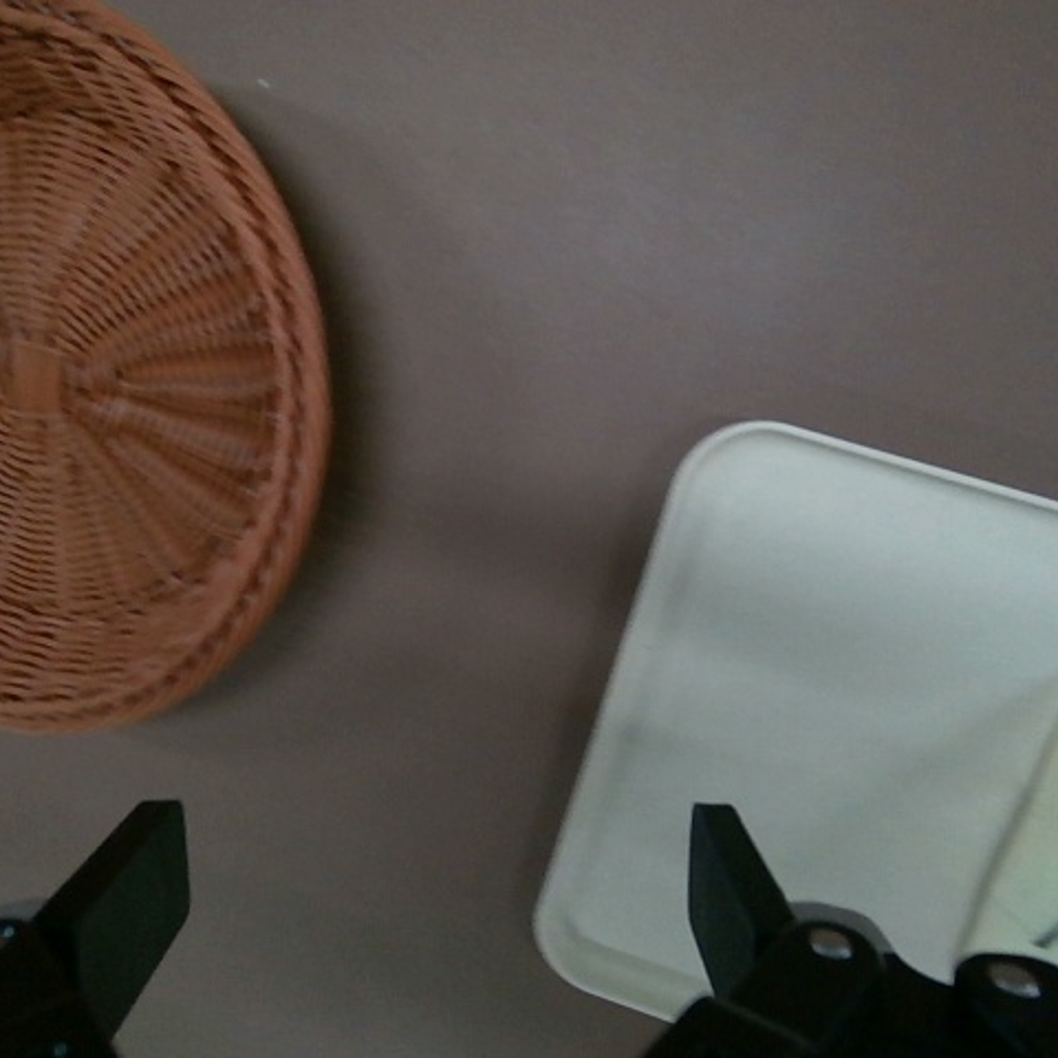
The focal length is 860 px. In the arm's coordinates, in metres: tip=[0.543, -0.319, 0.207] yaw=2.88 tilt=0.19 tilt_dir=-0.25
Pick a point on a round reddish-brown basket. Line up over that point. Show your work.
Round reddish-brown basket: pixel (65, 406)
Where the gripper would land: (570, 583)
Offset right in the picture: about -0.223 m
Offset up in the picture: about 0.076 m
Picture right, in the arm's axes = (cos(yaw), sin(yaw)) = (cos(2.88), sin(2.88)) = (-0.966, 0.259)
Picture up, in the arm's axes = (-sin(yaw), cos(yaw)) = (-0.259, -0.966)
Move = offset right * picture right + offset up * picture up = -0.223 * (-0.966, 0.259) + 0.076 * (-0.259, -0.966) = (0.196, -0.131) m
Target = tip + move = (0.543, -0.319) + (0.196, -0.131) = (0.739, -0.450) m
Length of the move = sqrt(0.196^2 + (-0.131)^2) = 0.236 m
Already lined up (within 0.02 m)? 0.236 >= 0.02, so no
